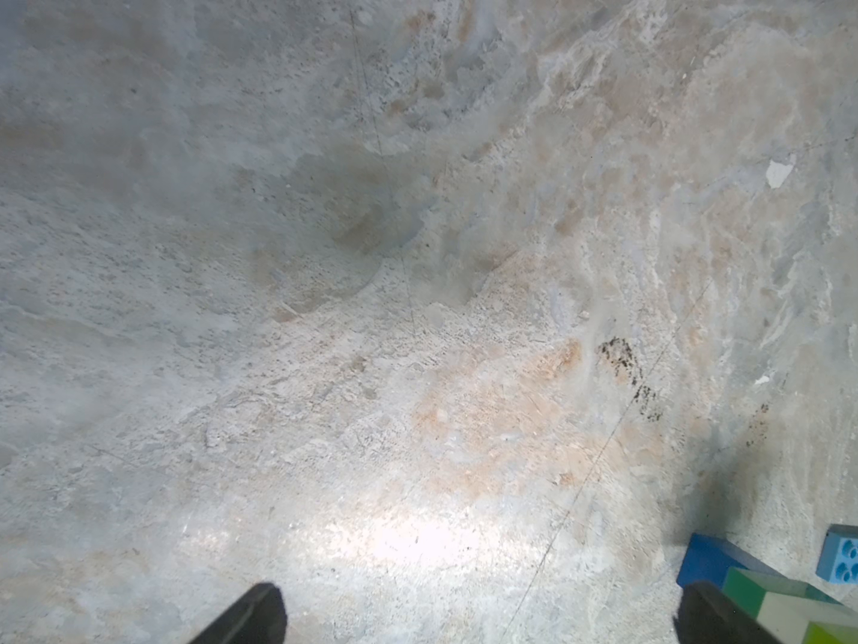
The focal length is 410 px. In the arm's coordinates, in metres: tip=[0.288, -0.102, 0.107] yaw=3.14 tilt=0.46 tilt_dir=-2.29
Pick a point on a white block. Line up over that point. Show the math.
White block: at (785, 617)
Spot straight below the gripper: (416, 454)
Error right in the image: about 0.154 m
Error up in the image: about -0.067 m
Image right, in the arm's axes = (cos(yaw), sin(yaw)) = (cos(3.14), sin(3.14)) = (-1.000, 0.002)
Image up, in the arm's axes = (-sin(yaw), cos(yaw)) = (-0.002, -1.000)
Move = error right * image right + error up * image up = 0.154 * (-1.000, 0.002) + (-0.067) * (-0.002, -1.000) = (-0.154, 0.067) m
New position = tip + move = (0.288, -0.102) + (-0.154, 0.067) = (0.134, -0.035) m
Length of the move = sqrt((-0.154)^2 + 0.067^2) = 0.168 m
Already lined up (within 0.02 m)? 0.168 >= 0.02, so no
